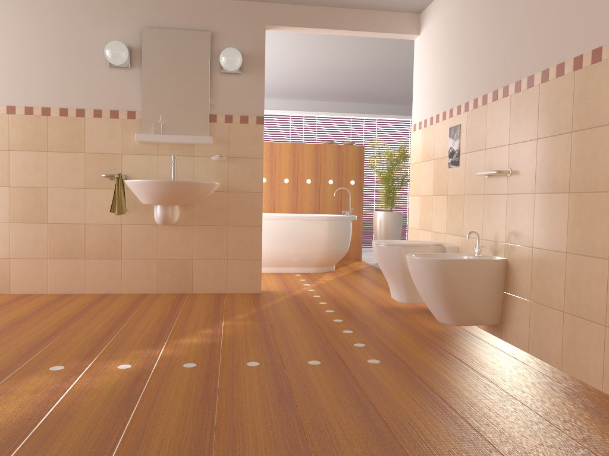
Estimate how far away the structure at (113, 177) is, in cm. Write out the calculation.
Opposite edges: (101, 176), (128, 177)
Actual span ≈ 19.8 cm
Span in the image = √((128 - 101)² + (177 - 176)²) = 27 px
Focal length ≈ 530 px
Depth = focal length · actual span / span in the image = 530 · 19.8 / 27 = 388.7 cm
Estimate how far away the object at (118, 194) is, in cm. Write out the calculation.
Opposite edges: (123, 175), (116, 214)
Actual span ≈ 29.4 cm
Span in the image = √((123 - 116)² + (214 - 175)²) = 40 px
Depth = focal length · actual span / span in the image = 530 · 29.4 / 40 = 389.6 cm
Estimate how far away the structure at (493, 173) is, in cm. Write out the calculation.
Opposite edges: (476, 175), (511, 172)
Actual span ≈ 19.6 cm
Span in the image = √((511 - 476)² + (175 - 172)²) = 35 px
Depth = focal length · actual span / span in the image = 530 · 19.6 / 35 = 296.8 cm
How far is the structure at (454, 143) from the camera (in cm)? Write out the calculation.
Opposite edges: (455, 125), (453, 167)
Actual span ≈ 28.2 cm
Span in the image = √((455 - 453)² + (167 - 125)²) = 42 px
Depth = focal length · actual span / span in the image = 530 · 28.2 / 42 = 355.9 cm
